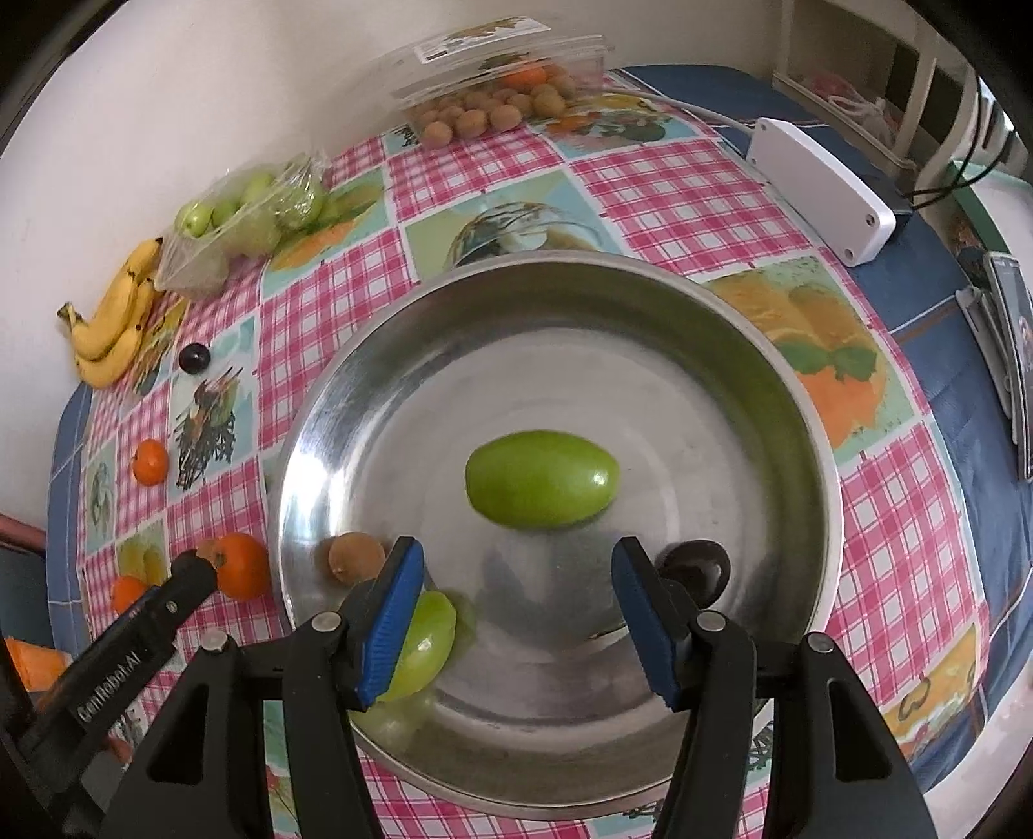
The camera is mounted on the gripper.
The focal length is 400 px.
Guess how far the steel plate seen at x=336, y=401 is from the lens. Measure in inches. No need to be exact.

about 7 in

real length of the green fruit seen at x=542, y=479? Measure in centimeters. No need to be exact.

about 6 cm

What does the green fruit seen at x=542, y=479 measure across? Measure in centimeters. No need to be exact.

about 4 cm

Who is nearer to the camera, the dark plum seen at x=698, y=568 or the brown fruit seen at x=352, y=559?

the dark plum

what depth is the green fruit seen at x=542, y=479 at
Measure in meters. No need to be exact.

about 0.14 m

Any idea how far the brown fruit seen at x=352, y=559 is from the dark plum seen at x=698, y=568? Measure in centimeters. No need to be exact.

about 14 cm

